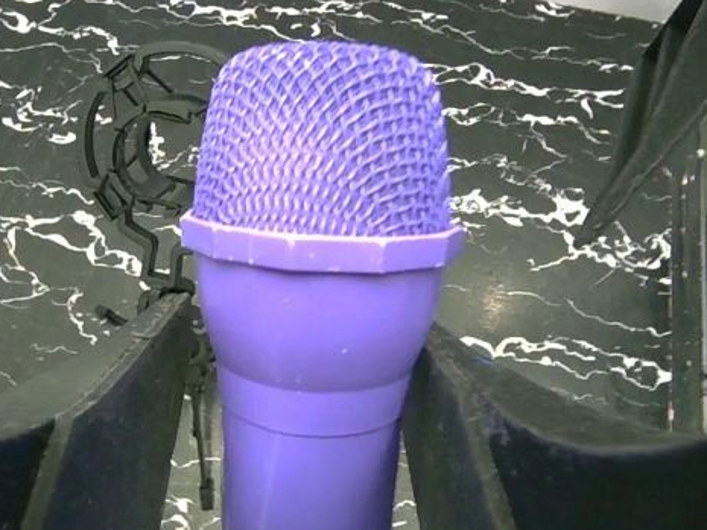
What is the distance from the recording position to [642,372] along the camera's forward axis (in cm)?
51.7

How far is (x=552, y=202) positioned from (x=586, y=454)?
0.540 m

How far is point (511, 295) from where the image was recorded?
52.8cm

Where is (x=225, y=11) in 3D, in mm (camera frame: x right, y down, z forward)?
(-134, -267, 603)

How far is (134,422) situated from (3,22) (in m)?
0.644

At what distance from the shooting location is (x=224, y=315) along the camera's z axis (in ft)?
0.342

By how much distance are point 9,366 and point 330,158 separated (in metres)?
0.471

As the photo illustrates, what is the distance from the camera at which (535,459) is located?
0.063 meters

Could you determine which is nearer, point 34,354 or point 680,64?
point 680,64

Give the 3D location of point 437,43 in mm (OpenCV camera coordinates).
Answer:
(85, -229, 613)

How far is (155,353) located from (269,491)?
0.034 m

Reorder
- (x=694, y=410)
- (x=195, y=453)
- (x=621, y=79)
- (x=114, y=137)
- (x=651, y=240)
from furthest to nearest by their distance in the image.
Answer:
(x=621, y=79) → (x=651, y=240) → (x=694, y=410) → (x=195, y=453) → (x=114, y=137)

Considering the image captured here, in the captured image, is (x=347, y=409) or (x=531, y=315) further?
(x=531, y=315)

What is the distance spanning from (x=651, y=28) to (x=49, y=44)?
62.8 cm

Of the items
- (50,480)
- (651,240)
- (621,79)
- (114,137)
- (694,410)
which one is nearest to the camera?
(50,480)

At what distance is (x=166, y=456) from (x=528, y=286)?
45.3 centimetres

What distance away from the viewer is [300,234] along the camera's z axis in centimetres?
9.5

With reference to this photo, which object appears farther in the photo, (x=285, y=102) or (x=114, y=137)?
(x=114, y=137)

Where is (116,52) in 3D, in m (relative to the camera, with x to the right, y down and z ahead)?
(-0.241, -0.216, 0.575)

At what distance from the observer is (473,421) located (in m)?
0.084

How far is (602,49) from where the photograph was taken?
0.629 metres

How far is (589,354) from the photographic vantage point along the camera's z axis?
0.518 m

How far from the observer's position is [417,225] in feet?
0.333
